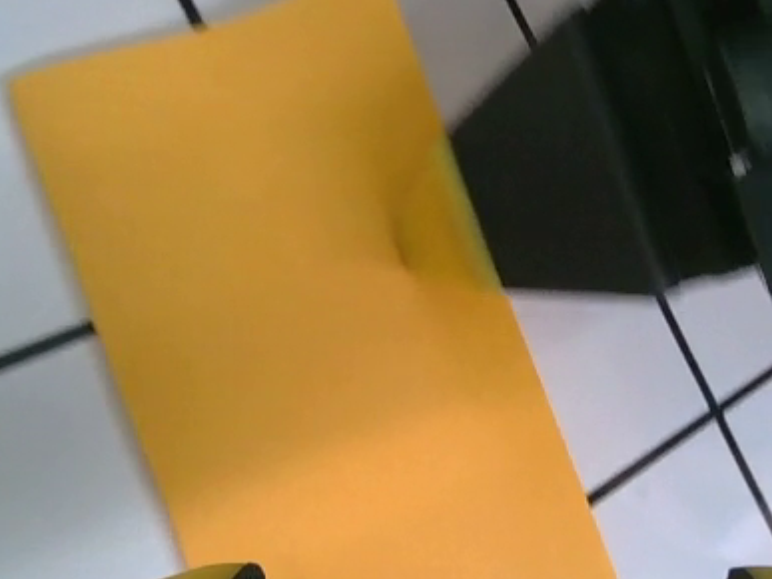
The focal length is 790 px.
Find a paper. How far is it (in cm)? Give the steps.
Pixel: (310, 412)
Edge pixels: (146, 461), (516, 318)
Size in the image = √((516 - 146)² + (461 - 318)²) = 397 px
True size ≈ 10.5 cm
Distance = focal length · true size / size in the image = 790 · 10.5 / 397 = 20.9 cm
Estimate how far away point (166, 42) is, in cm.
20.3
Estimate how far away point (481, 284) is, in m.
0.169
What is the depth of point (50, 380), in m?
0.176
